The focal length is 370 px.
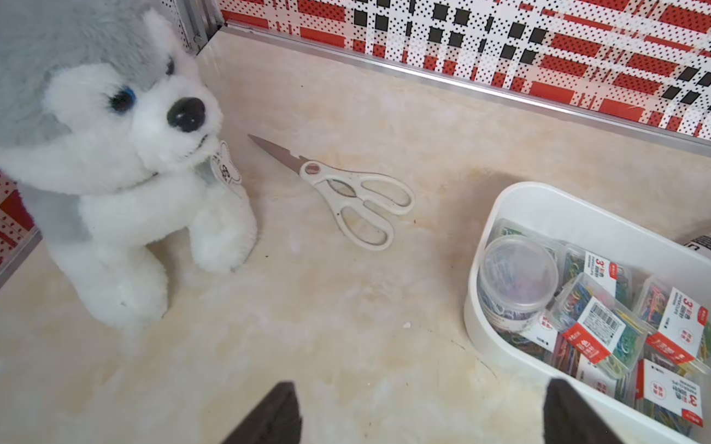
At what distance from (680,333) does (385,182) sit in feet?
0.993

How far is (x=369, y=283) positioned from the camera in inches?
13.82

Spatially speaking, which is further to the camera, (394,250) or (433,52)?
(433,52)

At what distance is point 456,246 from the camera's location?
370mm

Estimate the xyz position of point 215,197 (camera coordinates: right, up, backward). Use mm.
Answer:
(-103, 19, -305)

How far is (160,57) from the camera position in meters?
0.215

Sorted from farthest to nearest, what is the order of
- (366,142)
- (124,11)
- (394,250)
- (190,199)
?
(366,142), (394,250), (190,199), (124,11)

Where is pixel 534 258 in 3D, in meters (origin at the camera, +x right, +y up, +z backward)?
(0.143, -0.027, -0.276)

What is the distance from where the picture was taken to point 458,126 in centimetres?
45.3

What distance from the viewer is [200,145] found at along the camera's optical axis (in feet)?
0.789

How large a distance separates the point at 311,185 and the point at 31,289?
0.231 metres

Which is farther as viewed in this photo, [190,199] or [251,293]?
[251,293]

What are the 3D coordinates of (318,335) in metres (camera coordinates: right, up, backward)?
(-0.027, -0.088, -0.329)

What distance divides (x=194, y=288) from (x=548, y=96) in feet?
1.729

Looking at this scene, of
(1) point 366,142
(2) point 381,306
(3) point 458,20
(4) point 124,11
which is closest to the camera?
(4) point 124,11

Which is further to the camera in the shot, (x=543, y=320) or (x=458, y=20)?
(x=458, y=20)

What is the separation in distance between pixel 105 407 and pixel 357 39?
1.560 feet

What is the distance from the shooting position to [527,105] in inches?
19.50

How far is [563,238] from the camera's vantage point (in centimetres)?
35.4

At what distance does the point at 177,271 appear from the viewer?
1.165ft

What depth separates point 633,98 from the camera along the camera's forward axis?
0.490 meters

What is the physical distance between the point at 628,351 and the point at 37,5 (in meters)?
0.417

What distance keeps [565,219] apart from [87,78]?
37.0 cm
